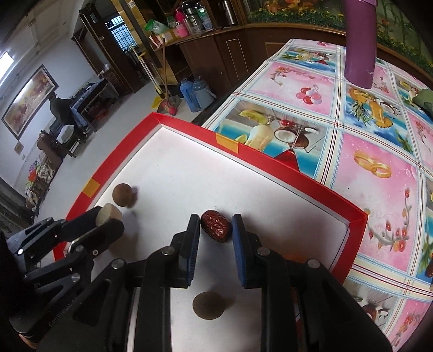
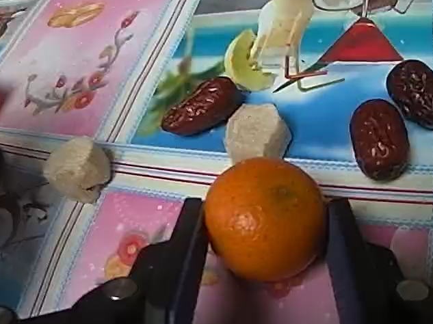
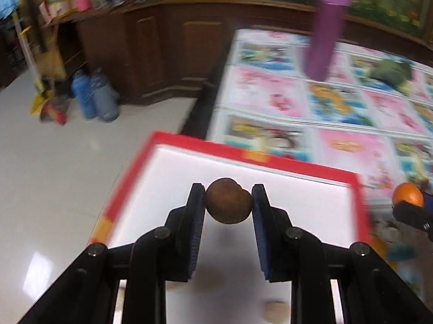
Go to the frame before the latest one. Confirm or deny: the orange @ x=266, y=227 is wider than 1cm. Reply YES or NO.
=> YES.
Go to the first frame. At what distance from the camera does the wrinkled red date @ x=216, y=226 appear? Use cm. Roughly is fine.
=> 12cm.
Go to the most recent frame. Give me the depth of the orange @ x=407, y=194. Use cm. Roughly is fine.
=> 15cm.
